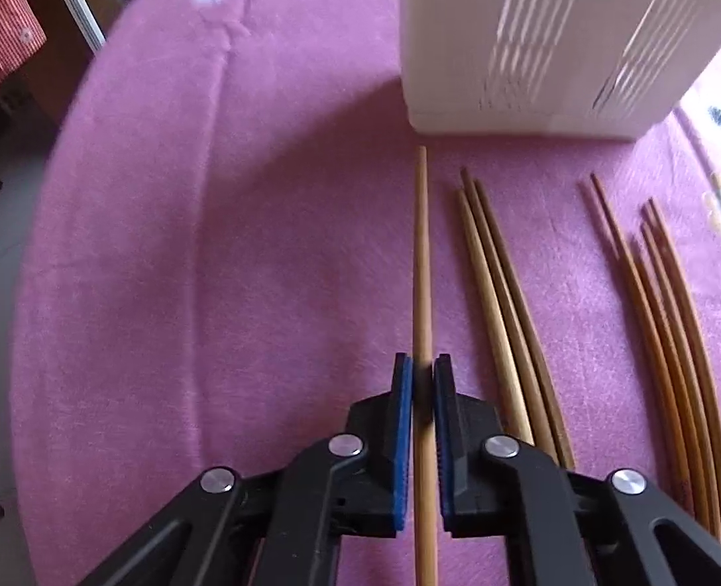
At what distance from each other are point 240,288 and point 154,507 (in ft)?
0.33

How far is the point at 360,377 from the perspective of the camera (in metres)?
0.15

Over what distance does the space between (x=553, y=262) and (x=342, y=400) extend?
101mm

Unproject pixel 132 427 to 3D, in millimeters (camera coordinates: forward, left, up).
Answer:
(146, 98, -57)

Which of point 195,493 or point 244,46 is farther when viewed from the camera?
point 244,46

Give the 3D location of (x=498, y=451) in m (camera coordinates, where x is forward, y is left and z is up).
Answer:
(0.077, -0.028, -0.034)

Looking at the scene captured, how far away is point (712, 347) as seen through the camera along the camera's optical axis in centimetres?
13.5

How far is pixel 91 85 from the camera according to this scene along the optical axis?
21.5 centimetres

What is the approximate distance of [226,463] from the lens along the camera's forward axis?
141 mm

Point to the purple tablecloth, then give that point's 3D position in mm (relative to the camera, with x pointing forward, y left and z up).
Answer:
(225, 244), at (167, 58, 20)

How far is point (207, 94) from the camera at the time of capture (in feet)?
0.65

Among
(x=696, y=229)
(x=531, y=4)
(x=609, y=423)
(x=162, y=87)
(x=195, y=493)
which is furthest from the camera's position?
(x=162, y=87)

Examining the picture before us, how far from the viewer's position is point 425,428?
116 mm

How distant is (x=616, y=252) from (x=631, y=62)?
0.08 meters

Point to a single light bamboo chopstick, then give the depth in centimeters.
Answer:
(423, 244), 14.5 centimeters

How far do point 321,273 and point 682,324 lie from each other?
0.528 feet

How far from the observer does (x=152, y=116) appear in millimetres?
196

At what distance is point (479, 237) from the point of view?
0.16 metres

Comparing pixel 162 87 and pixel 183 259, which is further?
pixel 162 87
